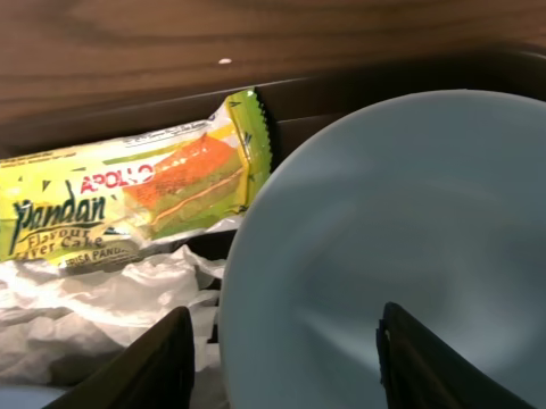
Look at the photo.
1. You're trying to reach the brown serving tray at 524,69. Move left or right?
right
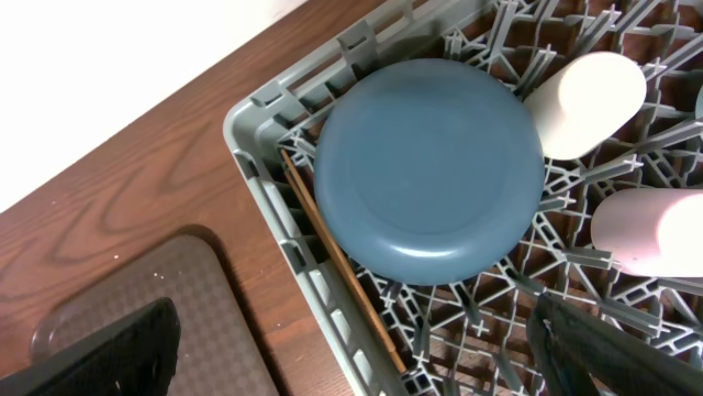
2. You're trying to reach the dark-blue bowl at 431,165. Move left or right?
right
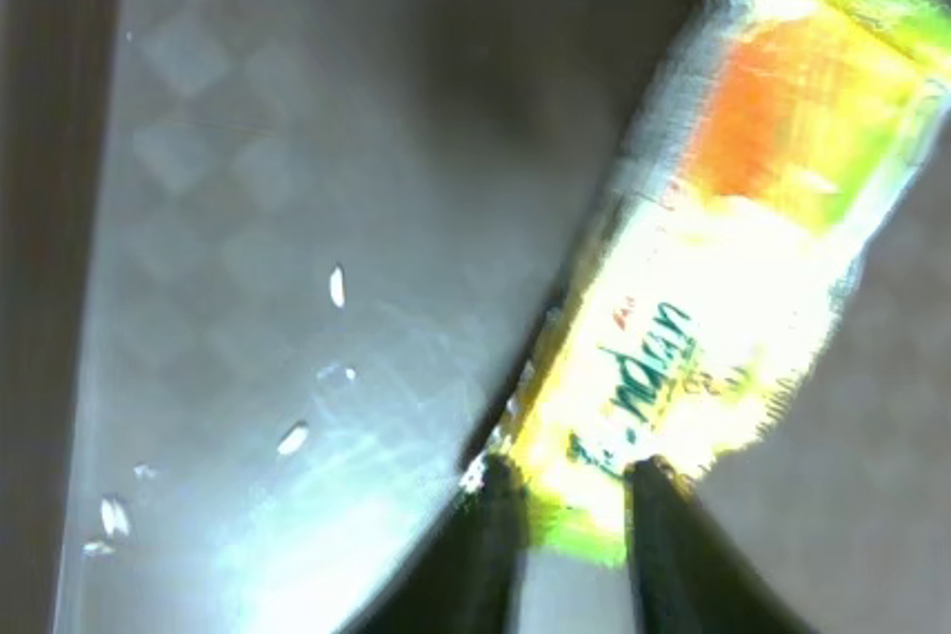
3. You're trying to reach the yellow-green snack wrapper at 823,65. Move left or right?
right
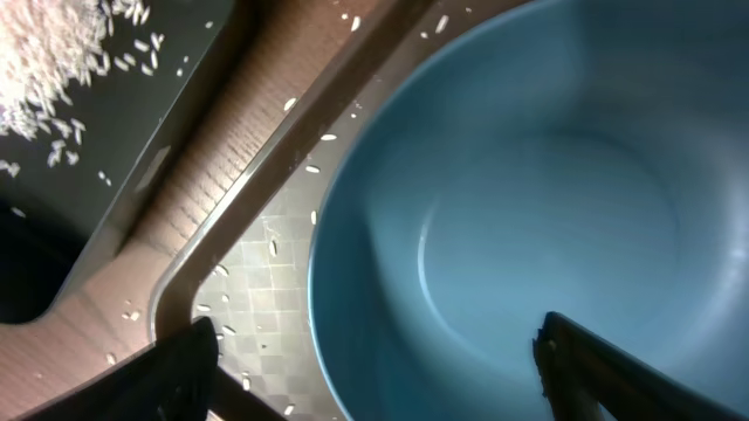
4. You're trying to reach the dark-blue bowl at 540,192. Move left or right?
right
